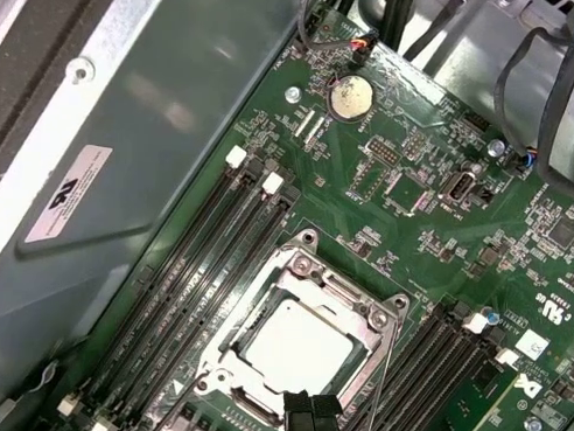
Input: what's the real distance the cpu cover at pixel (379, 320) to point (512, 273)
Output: Approximately 0.070 metres
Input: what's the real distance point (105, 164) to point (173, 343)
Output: Approximately 0.132 metres
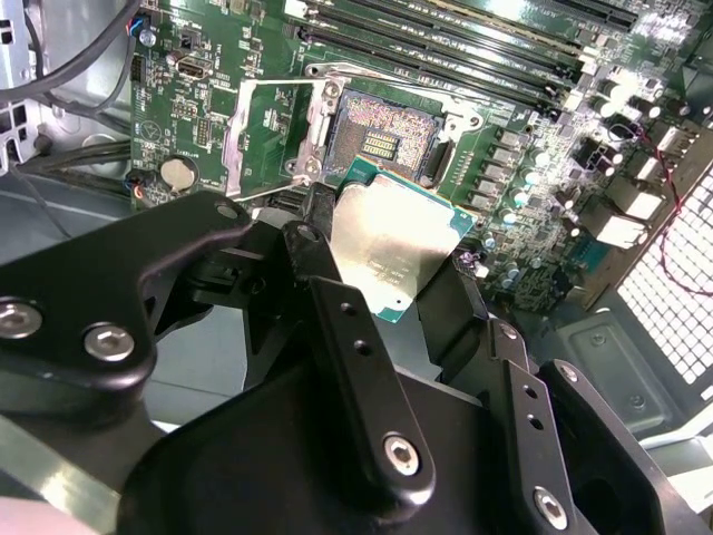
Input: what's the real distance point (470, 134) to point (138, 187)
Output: Approximately 0.197 metres
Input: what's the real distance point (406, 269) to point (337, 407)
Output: Approximately 0.086 metres
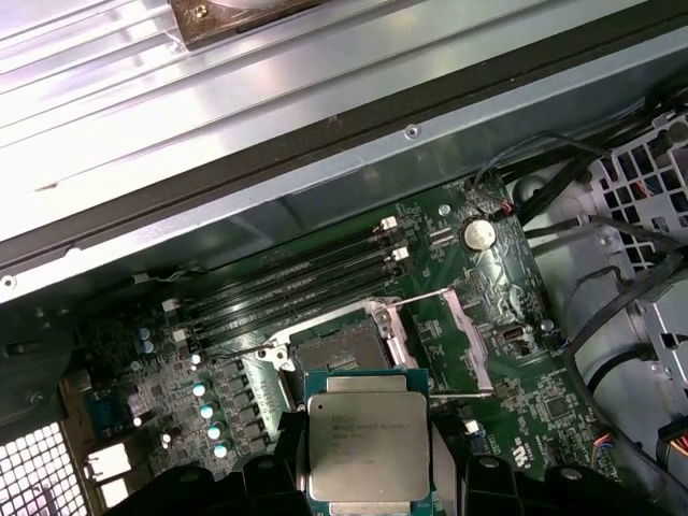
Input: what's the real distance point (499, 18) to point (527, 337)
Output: Approximately 0.229 metres
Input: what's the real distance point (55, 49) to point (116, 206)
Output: Approximately 0.271 metres
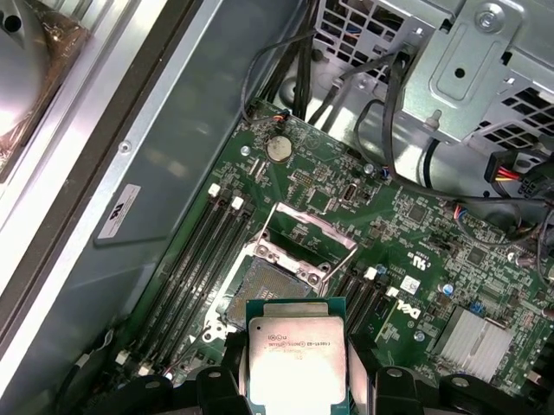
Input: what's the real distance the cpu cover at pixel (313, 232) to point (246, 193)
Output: Approximately 0.063 metres
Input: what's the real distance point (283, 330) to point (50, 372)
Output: Approximately 0.153 metres
